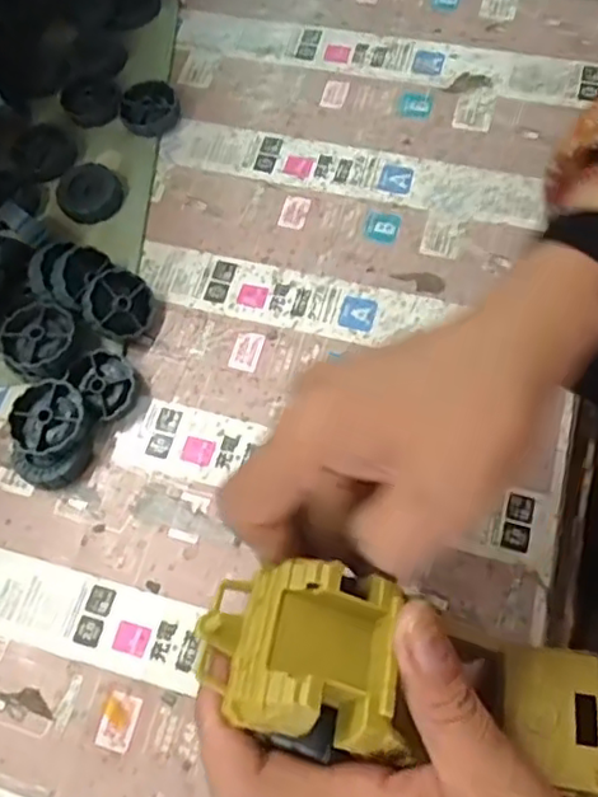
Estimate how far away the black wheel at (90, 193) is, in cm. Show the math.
Endpoints: (55, 193), (126, 193)
Real span ~ 4.4 cm
Span in pixels = 126 - 55 = 71 px
Focal length ~ 720 px
Depth = focal length * real span / span in pixels = 720 * 4.4 / 71 = 44.6 cm
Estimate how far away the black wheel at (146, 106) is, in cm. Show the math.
Endpoints: (119, 109), (180, 109)
Real span ~ 4.0 cm
Span in pixels = 180 - 119 = 61 px
Depth = focal length * real span / span in pixels = 720 * 4.0 / 61 = 47.2 cm
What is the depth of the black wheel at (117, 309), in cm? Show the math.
Endpoints: (85, 286), (151, 325)
Real span ~ 4.3 cm
Span in pixels = sqrt((151 - 85)**2 + (325 - 286)**2) = 77 px
Depth = focal length * real span / span in pixels = 720 * 4.3 / 77 = 40.2 cm
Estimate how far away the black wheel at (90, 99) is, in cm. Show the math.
Endpoints: (59, 99), (121, 99)
Real span ~ 4.1 cm
Span in pixels = 121 - 59 = 62 px
Depth = focal length * real span / span in pixels = 720 * 4.1 / 62 = 47.6 cm
